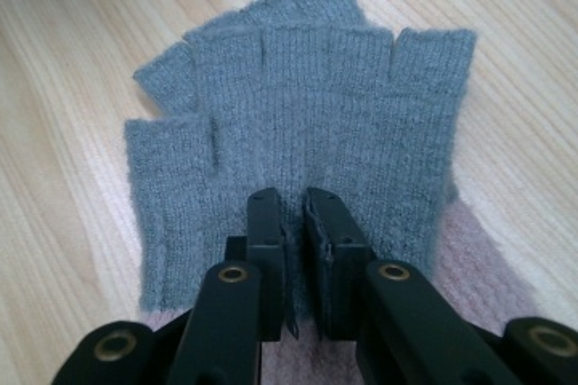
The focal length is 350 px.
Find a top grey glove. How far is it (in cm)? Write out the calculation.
Pixel: (299, 127)
Edges: (129, 163), (452, 135)
Apparent size = sqrt((452 - 129)**2 + (163 - 135)**2) = 324 px
True size ~ 10.1 cm
Distance from the camera = focal length * true size / apparent size = 350 * 10.1 / 324 = 10.9 cm
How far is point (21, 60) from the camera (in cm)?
15.1
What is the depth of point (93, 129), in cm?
14.2
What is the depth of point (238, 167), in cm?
11.0
